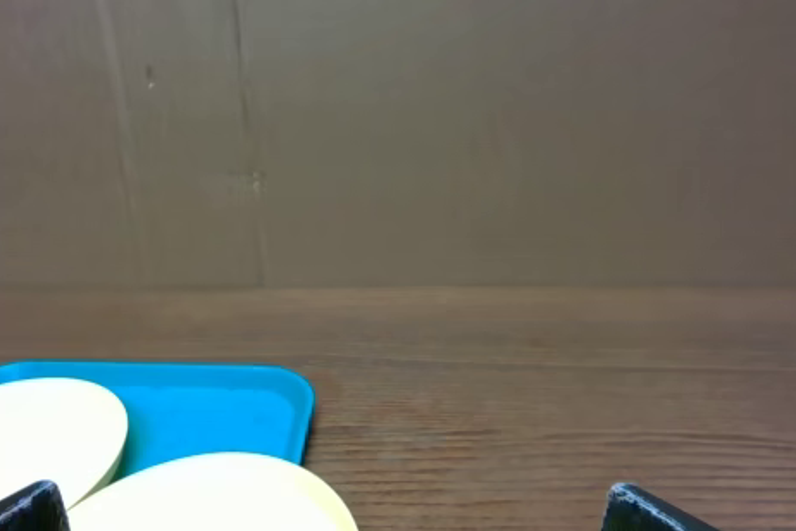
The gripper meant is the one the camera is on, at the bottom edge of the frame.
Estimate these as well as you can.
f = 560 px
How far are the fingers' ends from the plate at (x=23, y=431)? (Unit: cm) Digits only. 39.3
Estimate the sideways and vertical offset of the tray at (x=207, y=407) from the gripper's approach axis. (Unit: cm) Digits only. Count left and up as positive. [9.8, -18.0]
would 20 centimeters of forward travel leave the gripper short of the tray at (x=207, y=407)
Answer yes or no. yes
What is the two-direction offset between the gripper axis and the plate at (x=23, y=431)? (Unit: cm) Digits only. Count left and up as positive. [22.9, -18.3]
